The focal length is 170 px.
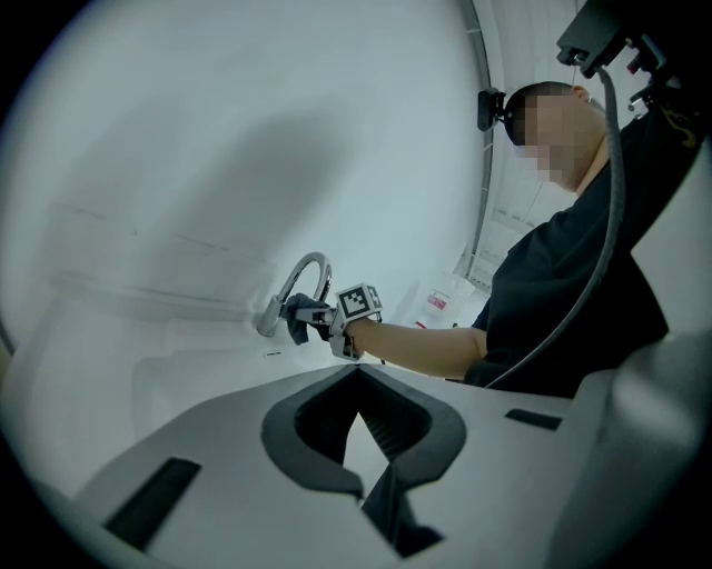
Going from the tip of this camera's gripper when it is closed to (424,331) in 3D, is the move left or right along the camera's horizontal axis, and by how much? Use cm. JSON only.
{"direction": "right", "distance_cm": 13.0}

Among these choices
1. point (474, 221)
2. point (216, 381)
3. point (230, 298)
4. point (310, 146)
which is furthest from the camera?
point (474, 221)

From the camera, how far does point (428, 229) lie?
1.06m

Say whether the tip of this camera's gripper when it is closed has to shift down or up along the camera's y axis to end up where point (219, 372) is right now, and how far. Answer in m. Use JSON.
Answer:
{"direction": "down", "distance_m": 0.136}

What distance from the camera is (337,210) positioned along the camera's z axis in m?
0.49

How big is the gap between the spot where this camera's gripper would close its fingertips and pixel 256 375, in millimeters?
357

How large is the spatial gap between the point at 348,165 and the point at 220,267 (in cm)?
43.0

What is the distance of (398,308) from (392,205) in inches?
36.31

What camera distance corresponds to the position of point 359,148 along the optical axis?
16.61 inches

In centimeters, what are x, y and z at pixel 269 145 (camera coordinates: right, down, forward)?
(-17.7, -28.6, 27.3)

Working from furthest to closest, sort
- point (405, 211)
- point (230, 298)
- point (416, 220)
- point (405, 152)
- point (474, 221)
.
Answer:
point (474, 221) > point (416, 220) > point (405, 211) > point (405, 152) > point (230, 298)

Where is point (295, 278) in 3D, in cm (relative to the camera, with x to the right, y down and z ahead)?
(-14.6, -0.8, 40.2)

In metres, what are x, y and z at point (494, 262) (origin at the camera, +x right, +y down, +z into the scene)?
(3.683, -0.501, 3.707)

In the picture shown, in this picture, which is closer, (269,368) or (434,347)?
(434,347)

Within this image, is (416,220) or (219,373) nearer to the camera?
(219,373)

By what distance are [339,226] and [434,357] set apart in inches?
17.50

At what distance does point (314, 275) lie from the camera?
543mm

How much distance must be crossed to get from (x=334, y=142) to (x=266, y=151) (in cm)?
18.0

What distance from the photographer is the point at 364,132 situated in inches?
15.81

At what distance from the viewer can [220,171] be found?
238 millimetres

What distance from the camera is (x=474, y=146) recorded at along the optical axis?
1032 millimetres

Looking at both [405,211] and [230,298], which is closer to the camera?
[230,298]

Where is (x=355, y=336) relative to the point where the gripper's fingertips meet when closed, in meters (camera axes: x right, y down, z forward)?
(-0.007, 0.061, 0.234)

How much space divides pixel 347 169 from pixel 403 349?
0.49 m

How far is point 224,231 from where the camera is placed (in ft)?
0.98

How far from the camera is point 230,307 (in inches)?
14.97

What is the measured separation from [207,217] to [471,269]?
6.47 meters
